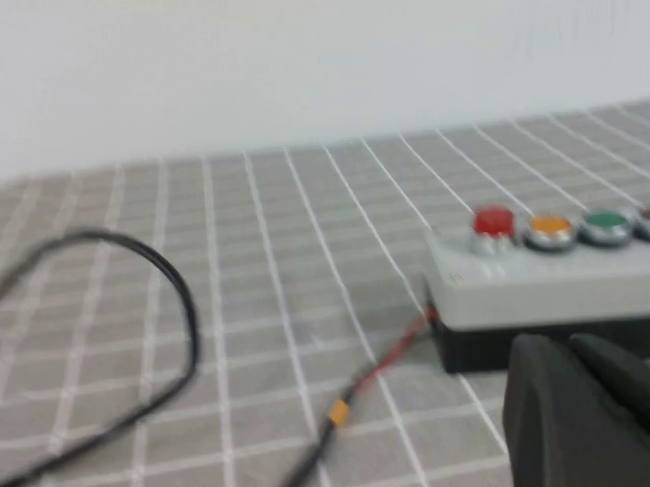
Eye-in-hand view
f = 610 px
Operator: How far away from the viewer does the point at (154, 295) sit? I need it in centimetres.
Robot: About 49.3 centimetres.
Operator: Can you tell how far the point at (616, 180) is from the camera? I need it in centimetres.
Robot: I'd estimate 60.1 centimetres.
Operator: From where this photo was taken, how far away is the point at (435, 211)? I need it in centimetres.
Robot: That's 57.7 centimetres.
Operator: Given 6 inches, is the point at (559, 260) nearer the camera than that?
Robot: No.
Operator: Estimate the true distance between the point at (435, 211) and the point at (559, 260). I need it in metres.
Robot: About 0.224 metres, straight-line.
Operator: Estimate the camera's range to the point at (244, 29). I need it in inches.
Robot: 27.4 inches, roughly.
